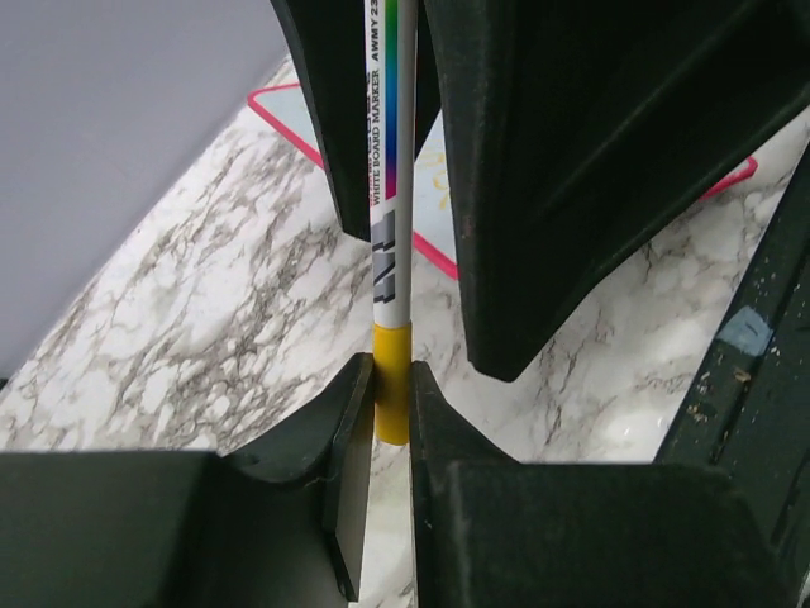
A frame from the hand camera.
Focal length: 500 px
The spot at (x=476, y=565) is 0.342 m above the table.
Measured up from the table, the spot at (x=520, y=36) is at 0.336 m.
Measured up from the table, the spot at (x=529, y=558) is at 0.341 m.
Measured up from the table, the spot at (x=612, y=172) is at 0.307 m.
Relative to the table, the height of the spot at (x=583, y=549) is 0.340 m.
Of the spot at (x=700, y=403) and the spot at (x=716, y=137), the spot at (x=716, y=137) is higher.
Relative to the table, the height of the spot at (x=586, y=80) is 0.323 m.
